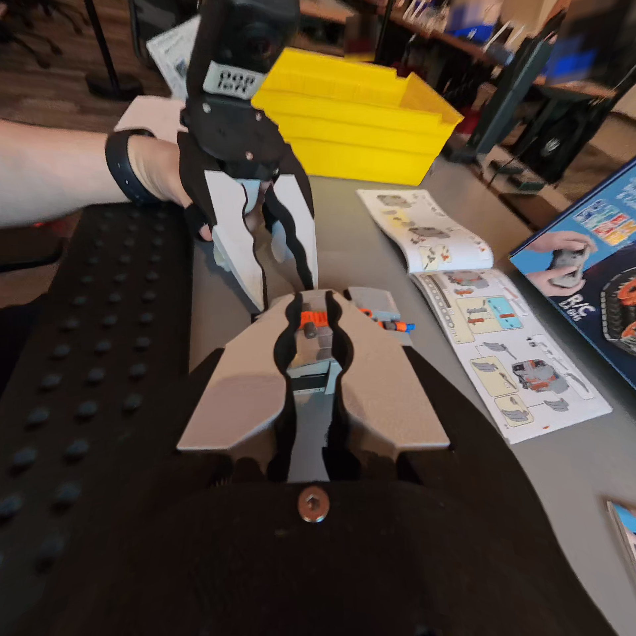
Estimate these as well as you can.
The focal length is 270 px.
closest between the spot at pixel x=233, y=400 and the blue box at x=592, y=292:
the spot at pixel x=233, y=400
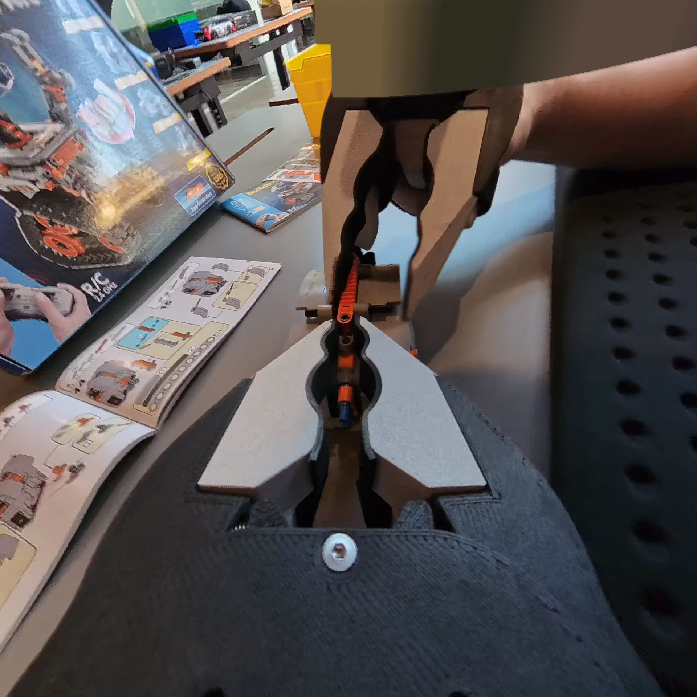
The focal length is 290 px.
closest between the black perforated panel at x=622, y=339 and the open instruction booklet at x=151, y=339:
the black perforated panel
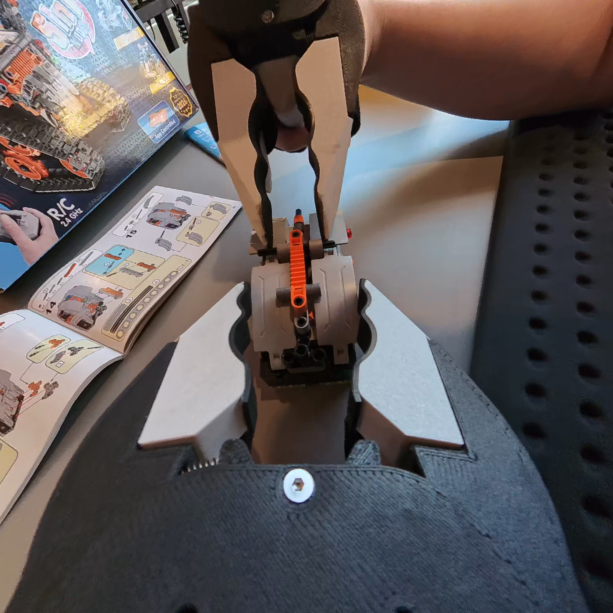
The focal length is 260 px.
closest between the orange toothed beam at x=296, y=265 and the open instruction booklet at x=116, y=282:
the orange toothed beam
